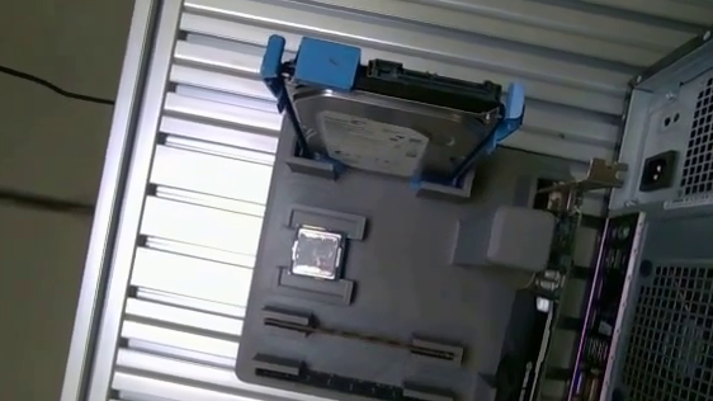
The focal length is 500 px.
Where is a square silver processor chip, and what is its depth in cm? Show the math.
Pixel: (317, 249)
Endpoints: (292, 248), (342, 257)
Apparent size = sqrt((342 - 292)^2 + (257 - 248)^2) = 51 px
Physical size ≈ 3.6 cm
Depth = focal length * physical size / apparent size = 500 * 3.6 / 51 = 35.3 cm
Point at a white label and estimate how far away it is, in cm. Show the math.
Pixel: (363, 144)
Endpoints: (322, 134), (421, 156)
Apparent size = sqrt((421 - 322)^2 + (156 - 134)^2) = 101 px
Physical size ≈ 5.9 cm
Depth = focal length * physical size / apparent size = 500 * 5.9 / 101 = 29.2 cm
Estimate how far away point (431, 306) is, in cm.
37.1
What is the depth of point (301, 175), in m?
0.369
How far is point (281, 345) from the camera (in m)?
0.371
